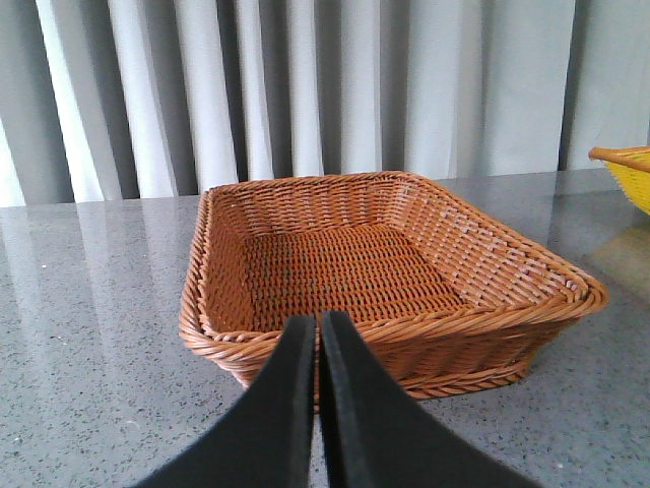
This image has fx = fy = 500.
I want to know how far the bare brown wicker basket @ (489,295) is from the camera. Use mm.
368 millimeters.
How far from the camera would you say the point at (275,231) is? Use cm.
54.1 centimeters.
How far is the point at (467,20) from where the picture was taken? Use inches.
28.4 inches.
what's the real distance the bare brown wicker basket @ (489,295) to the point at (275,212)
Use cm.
25.4 centimeters.
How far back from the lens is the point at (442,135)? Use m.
0.776 meters.
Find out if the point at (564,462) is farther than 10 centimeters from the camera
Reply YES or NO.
YES.
